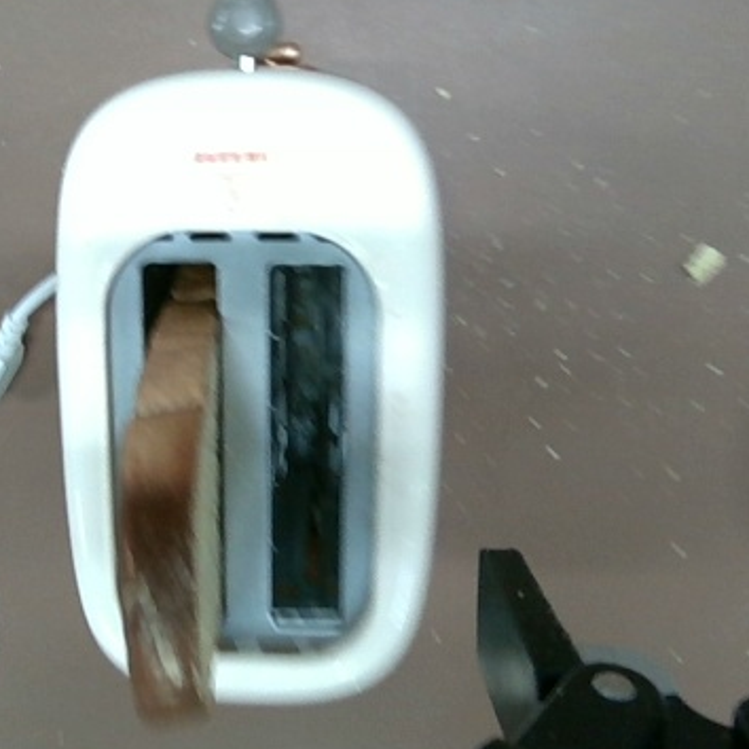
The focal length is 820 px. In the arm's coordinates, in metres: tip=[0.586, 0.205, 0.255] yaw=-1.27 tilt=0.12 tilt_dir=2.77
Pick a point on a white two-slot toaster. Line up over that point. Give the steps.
White two-slot toaster: at (248, 373)
Spot straight below the gripper: (286, 374)
Offset right in the image ~ -0.013 m
Offset up in the image ~ 0.003 m
Image right, in the arm's axes = (cos(yaw), sin(yaw)) = (cos(-1.27), sin(-1.27)) = (0.296, -0.955)
Image up, in the arm's axes = (-sin(yaw), cos(yaw)) = (0.955, 0.296)
Move = offset right * image right + offset up * image up = -0.013 * (0.296, -0.955) + 0.003 * (0.955, 0.296) = (-0.001, 0.013) m
Goal = tip + move = (0.586, 0.205) + (-0.001, 0.013) = (0.585, 0.218) m
Length of the move = sqrt((-0.001)**2 + 0.013**2) = 0.013 m
Already lined up (within 0.02 m)? 0.013 < 0.02, so yes
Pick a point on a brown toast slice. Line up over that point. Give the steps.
Brown toast slice: at (172, 523)
Spot straight below the gripper: (286, 374)
Offset right in the image ~ -0.022 m
Offset up in the image ~ -0.010 m
Image right, in the arm's axes = (cos(yaw), sin(yaw)) = (cos(-1.27), sin(-1.27)) = (0.296, -0.955)
Image up, in the arm's axes = (-sin(yaw), cos(yaw)) = (0.955, 0.296)
Move = offset right * image right + offset up * image up = -0.022 * (0.296, -0.955) + (-0.010) * (0.955, 0.296) = (-0.016, 0.018) m
Goal = tip + move = (0.586, 0.205) + (-0.016, 0.018) = (0.570, 0.223) m
Length of the move = sqrt((-0.016)**2 + 0.018**2) = 0.024 m
Already lined up (within 0.02 m)? 0.024 >= 0.02, so no
